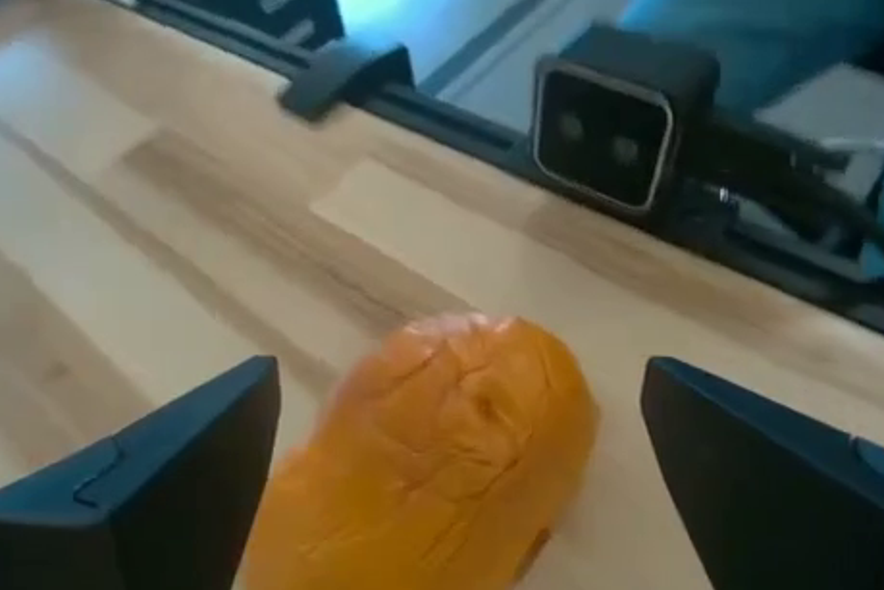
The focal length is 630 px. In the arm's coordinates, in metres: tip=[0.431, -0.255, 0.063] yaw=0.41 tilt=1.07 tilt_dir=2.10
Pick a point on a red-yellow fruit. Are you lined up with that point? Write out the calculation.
Red-yellow fruit: at (422, 492)
Going straight down, the gripper lands at: (491, 445)
Error right in the picture ≈ -0.015 m
Error up in the picture ≈ -0.008 m
Picture right, in the arm's axes = (cos(yaw), sin(yaw)) = (cos(0.41), sin(0.41)) = (0.917, 0.399)
Picture up, in the arm's axes = (-sin(yaw), cos(yaw)) = (-0.399, 0.917)
Move = error right * picture right + error up * picture up = -0.015 * (0.917, 0.399) + (-0.008) * (-0.399, 0.917) = (-0.011, -0.013) m
Goal = tip + move = (0.431, -0.255) + (-0.011, -0.013) = (0.420, -0.268) m
Distance to move = sqrt((-0.011)^2 + (-0.013)^2) = 0.017 m
Lined up (within 0.02 m)? 0.017 < 0.02, so yes
